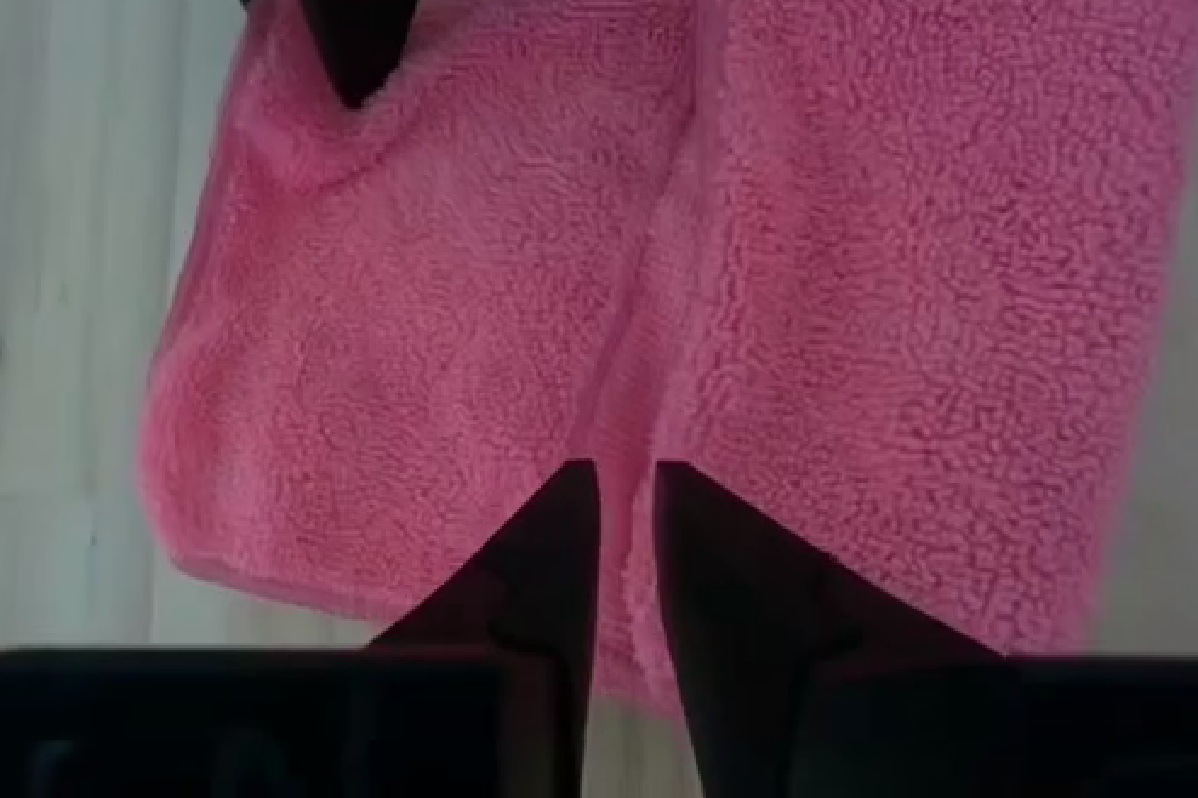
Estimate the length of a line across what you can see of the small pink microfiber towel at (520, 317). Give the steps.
Physical size ~ 20.4 cm
Endpoints: (168, 317), (1155, 317)
Size in the image = 1155 - 168 = 987 px
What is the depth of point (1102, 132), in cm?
13.6
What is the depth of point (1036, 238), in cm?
13.6
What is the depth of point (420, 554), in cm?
17.1
